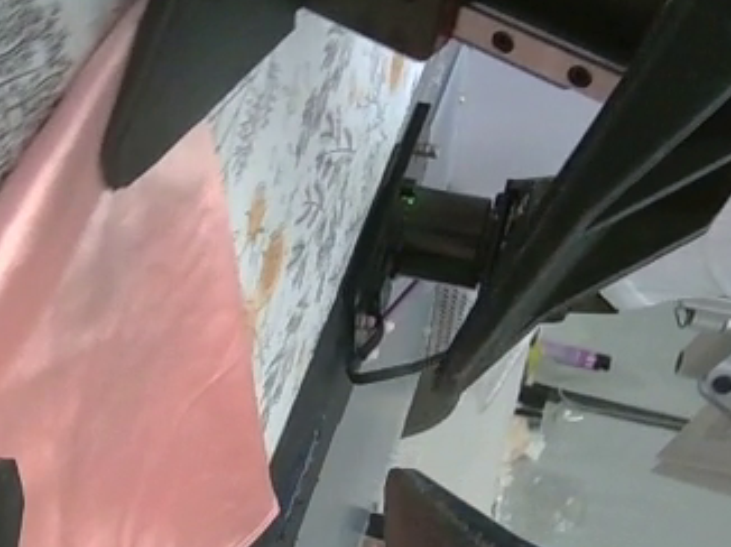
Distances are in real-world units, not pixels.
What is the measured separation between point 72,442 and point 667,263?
15.60 inches

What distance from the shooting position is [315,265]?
432mm

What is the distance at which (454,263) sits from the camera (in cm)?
59.4

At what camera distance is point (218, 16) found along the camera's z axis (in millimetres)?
205

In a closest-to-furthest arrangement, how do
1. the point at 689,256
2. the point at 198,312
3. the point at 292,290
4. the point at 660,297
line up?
the point at 198,312
the point at 292,290
the point at 689,256
the point at 660,297

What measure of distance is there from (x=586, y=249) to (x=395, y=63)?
361 mm

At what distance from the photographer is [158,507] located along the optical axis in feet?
0.88

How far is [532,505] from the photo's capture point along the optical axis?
116.97 inches

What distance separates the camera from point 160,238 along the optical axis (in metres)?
0.23

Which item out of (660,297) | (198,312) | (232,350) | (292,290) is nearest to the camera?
(198,312)

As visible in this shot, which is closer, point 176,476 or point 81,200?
point 81,200

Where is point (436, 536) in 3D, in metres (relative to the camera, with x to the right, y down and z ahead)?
(0.009, 0.034, 0.115)

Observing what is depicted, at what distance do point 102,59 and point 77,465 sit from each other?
0.10 metres

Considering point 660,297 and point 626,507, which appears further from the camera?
point 626,507

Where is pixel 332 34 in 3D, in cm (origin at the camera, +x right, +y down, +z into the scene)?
(-1.5, -9.7, 37.8)

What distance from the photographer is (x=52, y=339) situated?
0.612 feet

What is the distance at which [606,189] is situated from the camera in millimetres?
165

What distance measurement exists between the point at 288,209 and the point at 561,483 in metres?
2.80

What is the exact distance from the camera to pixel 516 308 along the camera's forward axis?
17.2 cm

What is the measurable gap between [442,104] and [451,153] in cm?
15.6

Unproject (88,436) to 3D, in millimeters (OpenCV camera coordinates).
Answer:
(-69, 41, 212)

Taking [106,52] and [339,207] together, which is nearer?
[106,52]

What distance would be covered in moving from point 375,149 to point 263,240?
0.20 metres
